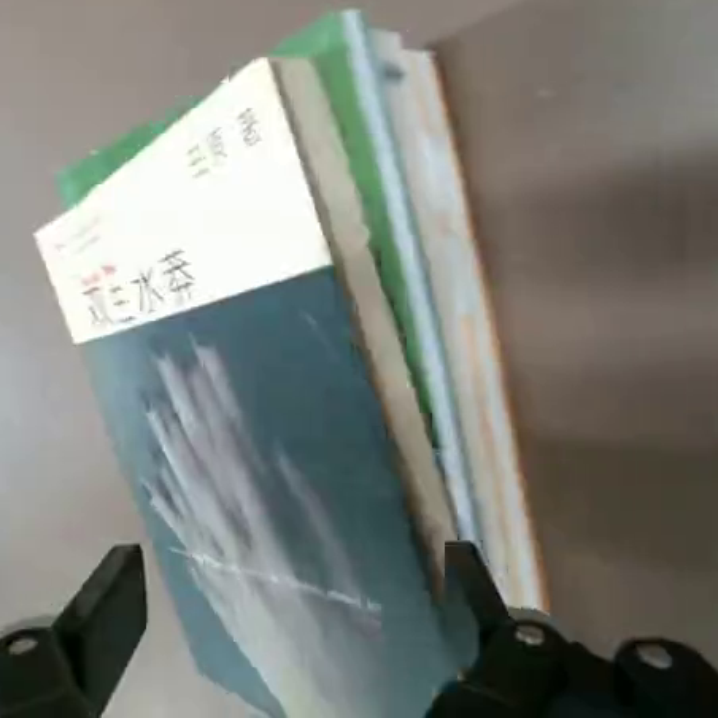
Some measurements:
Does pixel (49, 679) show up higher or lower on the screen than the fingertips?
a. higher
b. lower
b.
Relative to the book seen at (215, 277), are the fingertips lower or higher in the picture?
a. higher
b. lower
b.
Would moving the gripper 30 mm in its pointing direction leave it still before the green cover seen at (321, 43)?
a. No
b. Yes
a.
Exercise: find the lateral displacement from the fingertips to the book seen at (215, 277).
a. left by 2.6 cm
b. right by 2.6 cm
a.
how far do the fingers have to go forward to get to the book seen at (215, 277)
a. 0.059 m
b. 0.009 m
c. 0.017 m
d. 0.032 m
d.
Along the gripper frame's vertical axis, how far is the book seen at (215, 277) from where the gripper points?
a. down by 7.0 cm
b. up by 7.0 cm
b.
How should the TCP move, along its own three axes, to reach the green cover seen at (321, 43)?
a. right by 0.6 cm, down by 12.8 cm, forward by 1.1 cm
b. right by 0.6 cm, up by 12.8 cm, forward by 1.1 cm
b.
